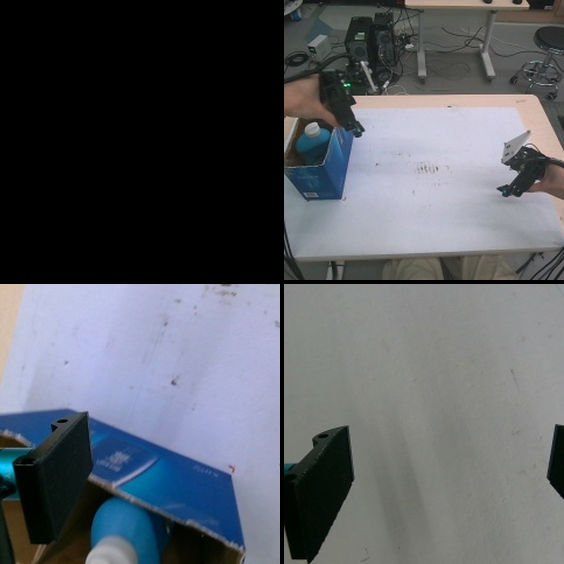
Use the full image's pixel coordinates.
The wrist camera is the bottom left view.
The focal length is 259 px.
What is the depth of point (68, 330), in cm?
35.6
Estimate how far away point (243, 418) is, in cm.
32.9
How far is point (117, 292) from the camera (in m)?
0.34
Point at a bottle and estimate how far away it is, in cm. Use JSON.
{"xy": [125, 529], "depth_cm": 18.4}
